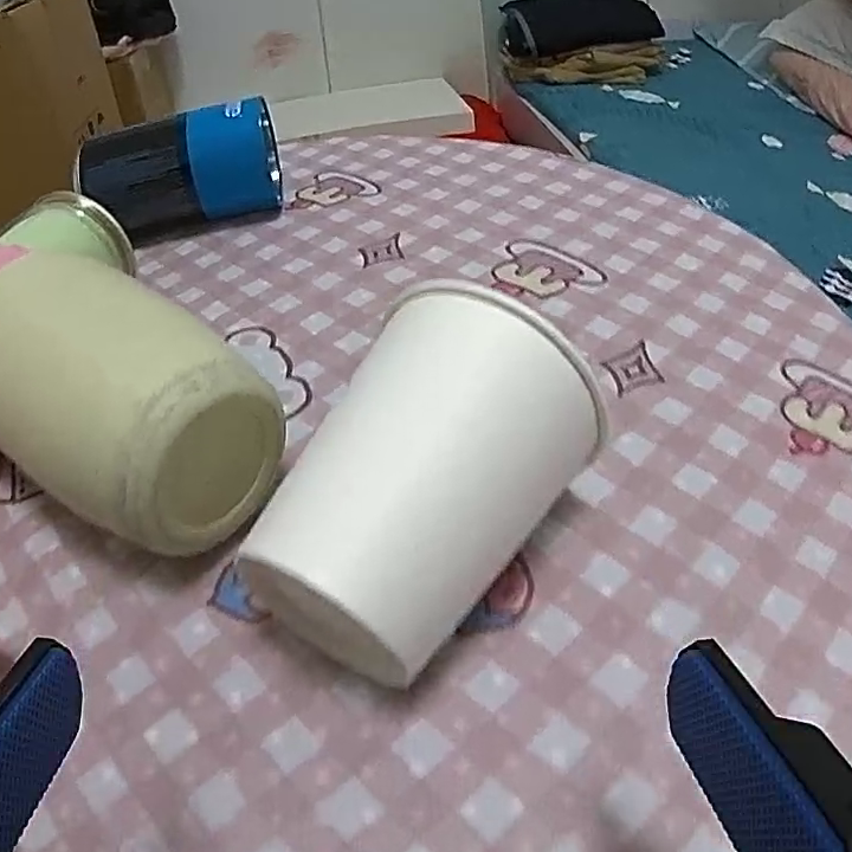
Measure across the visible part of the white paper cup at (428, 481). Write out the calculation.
Actual size ~ 5.7 cm
Edges: (330, 414), (521, 544)
Size in the image = sqrt((521 - 330)**2 + (544 - 414)**2) = 231 px
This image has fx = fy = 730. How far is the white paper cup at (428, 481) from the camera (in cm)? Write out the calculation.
Depth = focal length * actual size / size in the image = 730 * 5.7 / 231 = 18.0 cm
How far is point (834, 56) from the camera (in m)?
1.08
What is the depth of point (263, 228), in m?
0.39
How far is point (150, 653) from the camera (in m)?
0.20
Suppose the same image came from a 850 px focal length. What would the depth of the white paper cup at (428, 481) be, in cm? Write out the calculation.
Depth = focal length * actual size / size in the image = 850 * 5.7 / 231 = 21.0 cm
